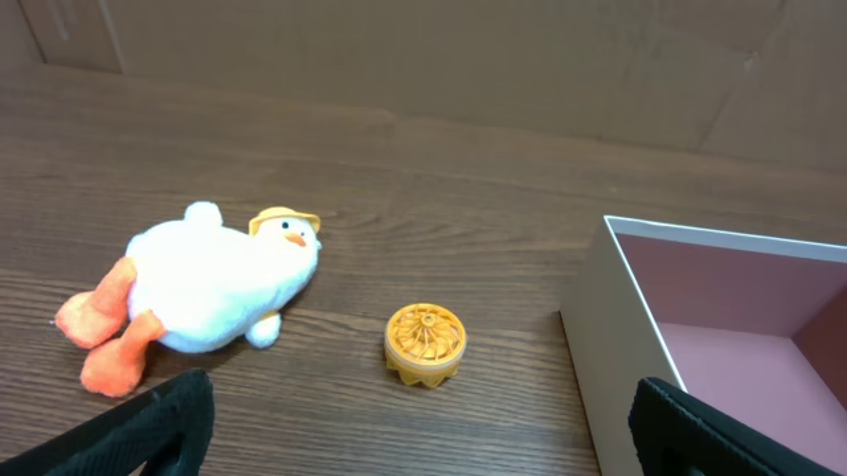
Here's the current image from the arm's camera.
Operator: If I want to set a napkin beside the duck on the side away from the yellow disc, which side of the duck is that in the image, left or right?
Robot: left
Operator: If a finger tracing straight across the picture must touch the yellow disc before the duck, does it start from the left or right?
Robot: right
